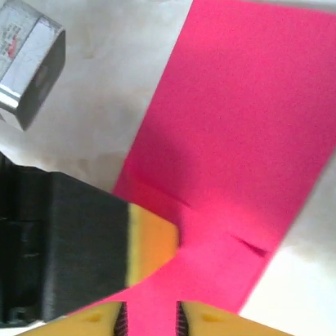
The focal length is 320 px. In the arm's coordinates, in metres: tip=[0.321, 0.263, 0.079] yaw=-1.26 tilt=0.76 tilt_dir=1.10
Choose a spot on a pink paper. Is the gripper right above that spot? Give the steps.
Pink paper: pixel (256, 117)
Spot straight below the gripper: (234, 276)
Error right in the image ~ 0.013 m
Error up in the image ~ 0.073 m
Image right, in the arm's axes = (cos(yaw), sin(yaw)) = (cos(-1.26), sin(-1.26)) = (0.306, -0.952)
Image up, in the arm's axes = (-sin(yaw), cos(yaw)) = (0.952, 0.306)
Move = error right * image right + error up * image up = 0.013 * (0.306, -0.952) + 0.073 * (0.952, 0.306) = (0.073, 0.010) m
New position = tip + move = (0.321, 0.263) + (0.073, 0.010) = (0.394, 0.273) m
Distance to move = sqrt(0.073**2 + 0.010**2) = 0.074 m
Lined up (within 0.02 m)? 0.074 >= 0.02, so no
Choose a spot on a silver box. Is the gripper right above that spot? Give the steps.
Silver box: pixel (15, 60)
Spot straight below the gripper: (234, 276)
Error right in the image ~ -0.062 m
Error up in the image ~ 0.091 m
Image right, in the arm's axes = (cos(yaw), sin(yaw)) = (cos(-1.26), sin(-1.26)) = (0.306, -0.952)
Image up, in the arm's axes = (-sin(yaw), cos(yaw)) = (0.952, 0.306)
Move = error right * image right + error up * image up = -0.062 * (0.306, -0.952) + 0.091 * (0.952, 0.306) = (0.068, 0.087) m
New position = tip + move = (0.321, 0.263) + (0.068, 0.087) = (0.389, 0.350) m
Distance to move = sqrt(0.068**2 + 0.087**2) = 0.110 m
Lined up (within 0.02 m)? 0.110 >= 0.02, so no
